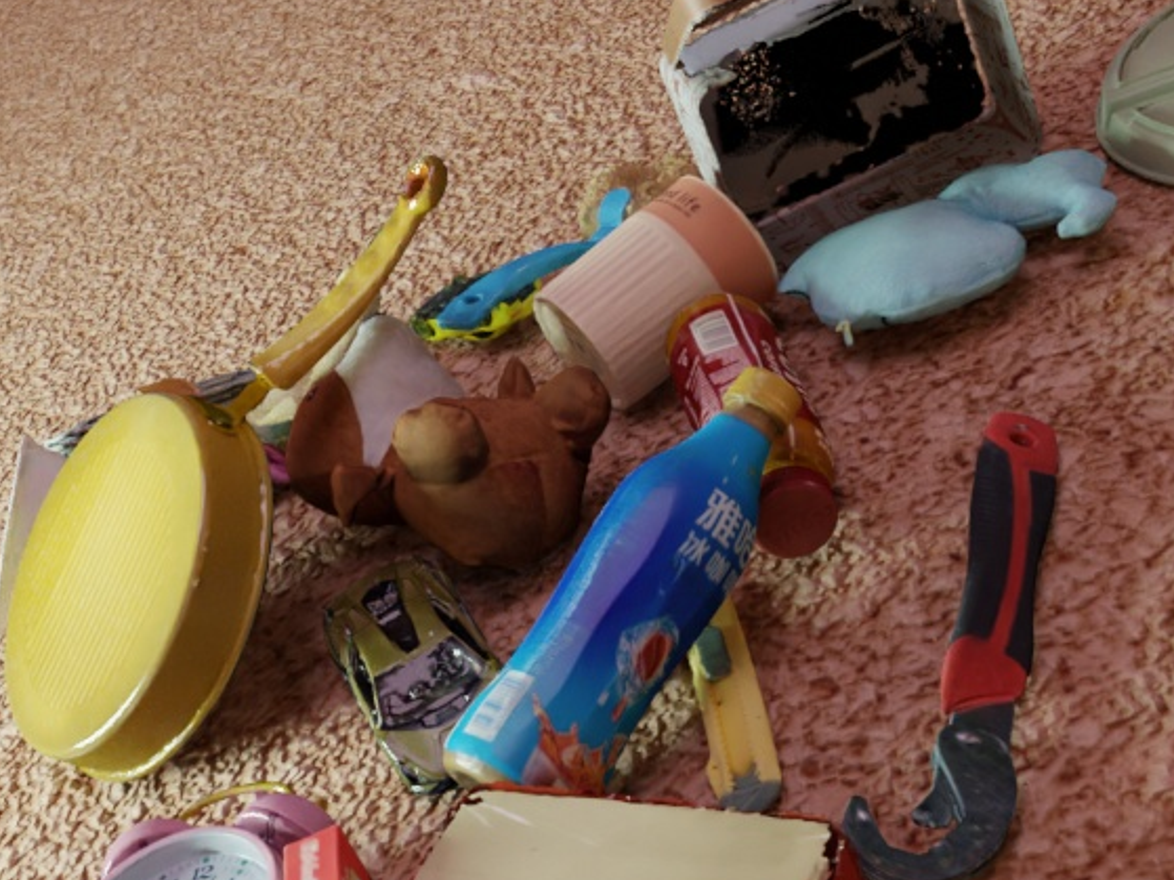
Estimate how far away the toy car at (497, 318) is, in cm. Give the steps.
Opposite edges: (413, 316), (533, 315)
Real size ≈ 7.3 cm
Apparent size = √((533 - 413)² + (316 - 315)²) = 120 px
Focal length ≈ 1930 px
Distance from the camera = focal length · real size / apparent size = 1930 · 7.3 / 120 = 117.4 cm
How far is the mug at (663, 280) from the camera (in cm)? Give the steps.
Opposite edges: (563, 364), (749, 220)
Real size ≈ 12.7 cm
Apparent size = √((749 - 563)² + (364 - 220)²) = 235 px
Distance from the camera = focal length · real size / apparent size = 1930 · 12.7 / 235 = 104.3 cm
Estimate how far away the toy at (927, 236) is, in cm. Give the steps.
Opposite edges: (787, 293), (1099, 157)
Real size ≈ 17.2 cm
Apparent size = √((1099 - 787)² + (293 - 157)²) = 340 px
Distance from the camera = focal length · real size / apparent size = 1930 · 17.2 / 340 = 97.6 cm
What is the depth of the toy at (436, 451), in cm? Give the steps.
Opposite edges: (297, 401), (586, 484)
Real size ≈ 15.5 cm
Apparent size = √((586 - 297)² + (484 - 401)²) = 301 px
Distance from the camera = focal length · real size / apparent size = 1930 · 15.5 / 301 = 99.4 cm
